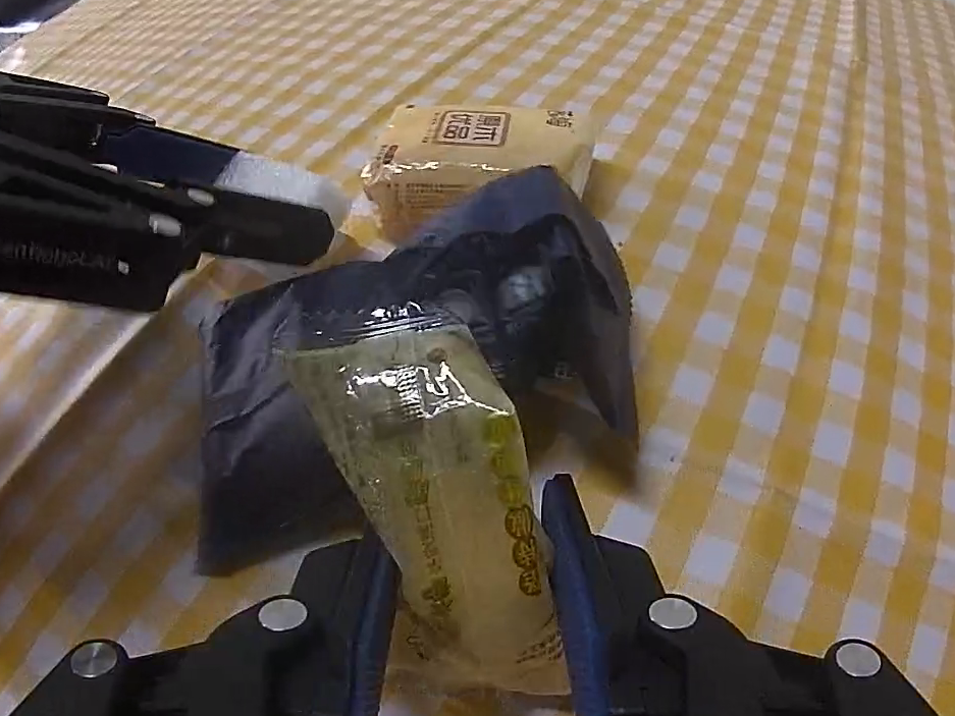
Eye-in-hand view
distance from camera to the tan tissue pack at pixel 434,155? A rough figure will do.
~19 centimetres
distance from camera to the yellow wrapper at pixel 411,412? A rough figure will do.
~10 centimetres
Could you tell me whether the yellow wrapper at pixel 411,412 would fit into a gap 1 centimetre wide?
no
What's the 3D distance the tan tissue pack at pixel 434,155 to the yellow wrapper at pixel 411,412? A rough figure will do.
~11 centimetres
